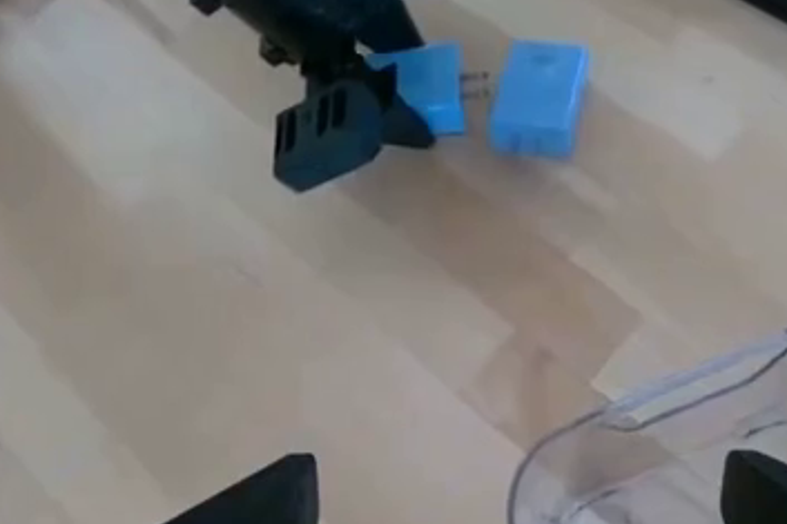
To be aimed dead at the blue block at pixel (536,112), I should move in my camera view up.
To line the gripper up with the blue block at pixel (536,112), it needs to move 0.03 metres right.
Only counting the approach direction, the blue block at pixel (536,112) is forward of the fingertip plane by 0.32 metres.
